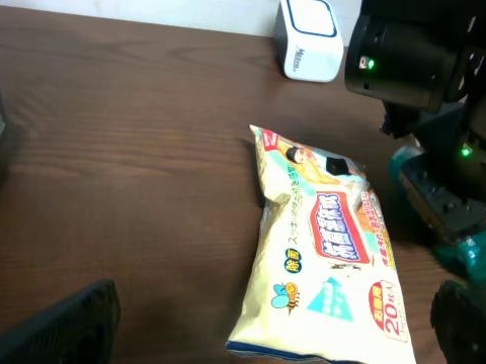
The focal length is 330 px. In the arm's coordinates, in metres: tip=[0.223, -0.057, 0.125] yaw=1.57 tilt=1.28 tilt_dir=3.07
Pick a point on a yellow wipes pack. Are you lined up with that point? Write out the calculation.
Yellow wipes pack: pixel (324, 303)
Where the gripper would land if it went straight down: below the picture
Offset right in the picture ≈ 0.052 m
Offset up in the picture ≈ 0.046 m
Picture right, in the arm's axes = (cos(yaw), sin(yaw)) = (cos(1.57), sin(1.57)) = (0.001, 1.000)
Picture up, in the arm's axes = (-sin(yaw), cos(yaw)) = (-1.000, 0.001)
Move = offset right × picture right + offset up × picture up = 0.052 × (0.001, 1.000) + 0.046 × (-1.000, 0.001) = (-0.046, 0.052) m
Target = tip + move = (0.223, -0.057) + (-0.046, 0.052) = (0.177, -0.005) m
Length of the move = √((-0.046)² + 0.052²) = 0.069 m
Lined up (within 0.02 m)? 0.069 ≥ 0.02, so no
